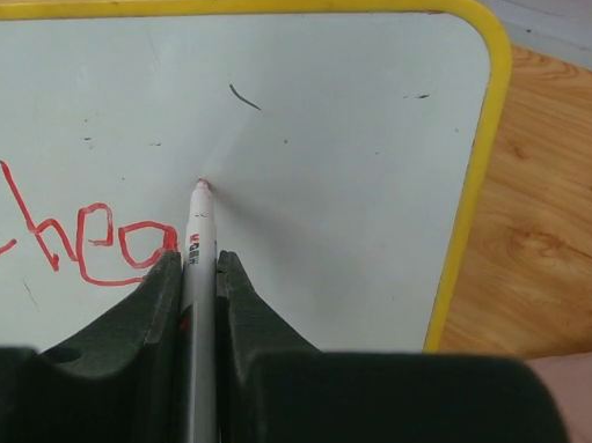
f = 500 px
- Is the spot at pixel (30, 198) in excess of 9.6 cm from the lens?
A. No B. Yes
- B
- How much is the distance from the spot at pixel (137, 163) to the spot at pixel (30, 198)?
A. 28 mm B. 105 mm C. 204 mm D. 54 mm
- D
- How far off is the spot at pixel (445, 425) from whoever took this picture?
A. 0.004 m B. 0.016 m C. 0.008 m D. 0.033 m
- D
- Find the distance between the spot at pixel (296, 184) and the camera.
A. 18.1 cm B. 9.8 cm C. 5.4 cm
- A
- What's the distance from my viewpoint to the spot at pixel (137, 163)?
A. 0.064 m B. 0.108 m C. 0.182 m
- C
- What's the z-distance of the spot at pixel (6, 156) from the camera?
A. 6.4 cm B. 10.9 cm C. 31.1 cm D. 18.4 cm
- D
